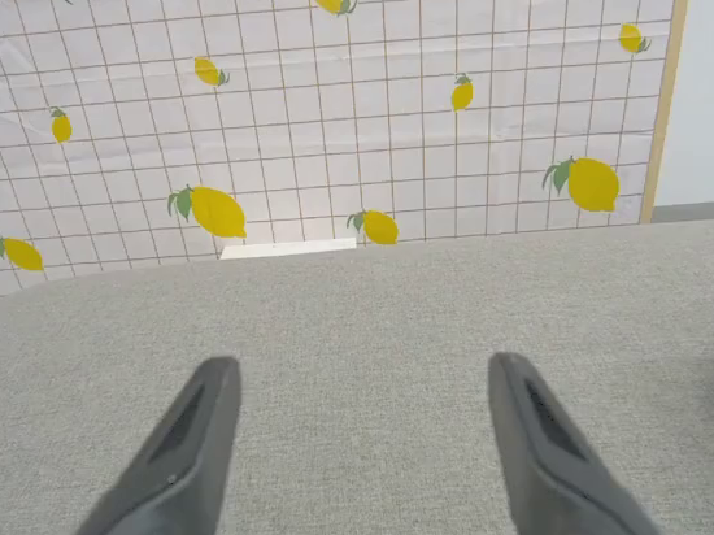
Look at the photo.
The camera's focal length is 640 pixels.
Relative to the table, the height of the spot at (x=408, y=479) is 0 cm.
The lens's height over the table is 23 cm.
